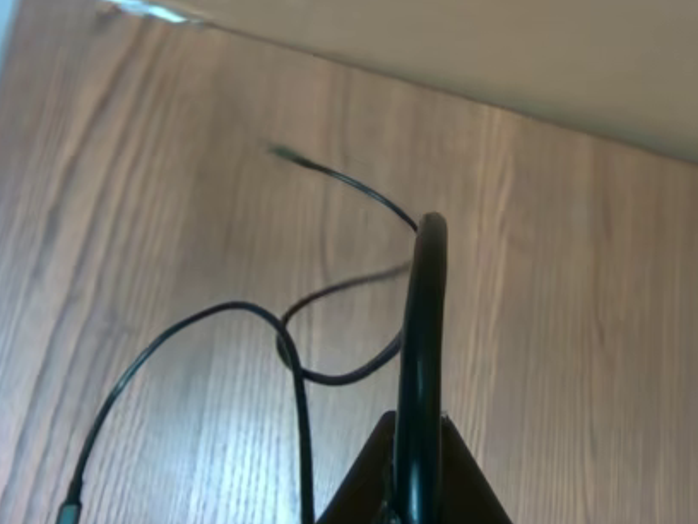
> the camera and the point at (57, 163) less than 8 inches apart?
No.
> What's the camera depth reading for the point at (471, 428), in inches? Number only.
19.5
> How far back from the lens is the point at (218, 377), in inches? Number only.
17.9
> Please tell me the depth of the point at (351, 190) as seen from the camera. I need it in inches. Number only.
19.5
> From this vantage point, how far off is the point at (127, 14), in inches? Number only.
18.4
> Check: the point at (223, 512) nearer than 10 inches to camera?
No.
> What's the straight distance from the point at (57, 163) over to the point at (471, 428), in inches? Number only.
15.8
